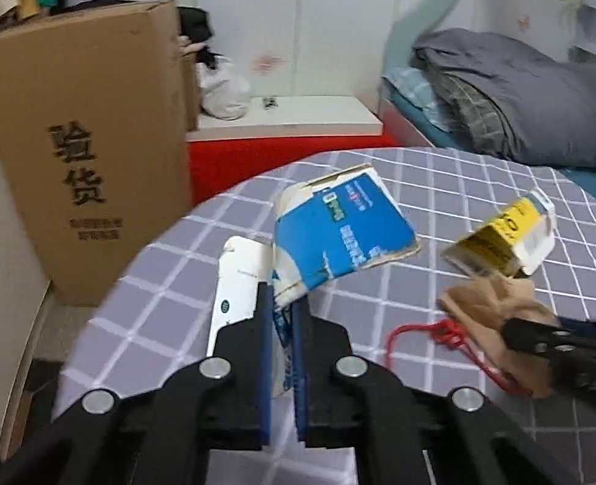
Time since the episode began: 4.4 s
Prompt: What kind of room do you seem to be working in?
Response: It looks like a bedroom, with bedding visible in the background.

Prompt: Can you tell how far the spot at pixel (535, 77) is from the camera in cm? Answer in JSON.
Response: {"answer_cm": 94.4}

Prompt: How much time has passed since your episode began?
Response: 4.4 s have passed since the episode began.

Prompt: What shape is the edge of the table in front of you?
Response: The table's edge is curved, as if the table is round.

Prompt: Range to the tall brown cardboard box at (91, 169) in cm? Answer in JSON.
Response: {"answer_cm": 75.0}

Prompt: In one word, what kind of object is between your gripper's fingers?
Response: Carton

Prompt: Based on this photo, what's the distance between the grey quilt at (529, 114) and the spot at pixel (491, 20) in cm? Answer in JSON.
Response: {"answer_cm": 75.5}

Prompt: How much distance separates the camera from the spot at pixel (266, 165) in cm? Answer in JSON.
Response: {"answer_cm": 123.8}

